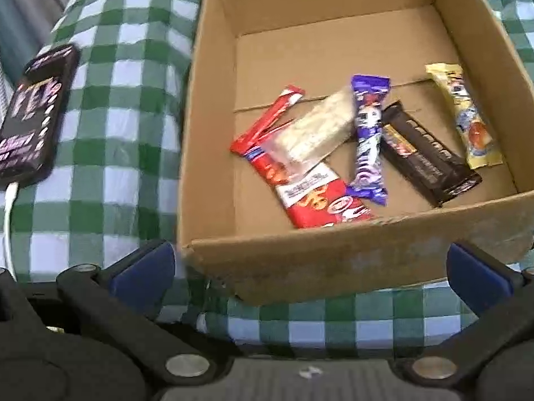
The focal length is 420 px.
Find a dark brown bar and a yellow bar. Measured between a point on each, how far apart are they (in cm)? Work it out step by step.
Dark brown bar: pixel (430, 153), depth: about 37.1 cm
Yellow bar: pixel (466, 115), depth: about 37.0 cm
Offset across the image: about 5.0 cm
Depth offset = 37.1 - 37.0 = 0.1 cm
Straight-line distance = sqrt(offset across the image^2 + depth offset^2) = sqrt(5.0^2 + 0.1^2) = 5.0 cm
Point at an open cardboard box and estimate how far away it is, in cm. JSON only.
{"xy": [358, 261], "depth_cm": 29.7}
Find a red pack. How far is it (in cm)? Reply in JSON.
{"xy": [314, 196], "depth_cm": 37.5}
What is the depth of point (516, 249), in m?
0.32
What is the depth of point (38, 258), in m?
0.25
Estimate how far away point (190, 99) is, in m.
0.35
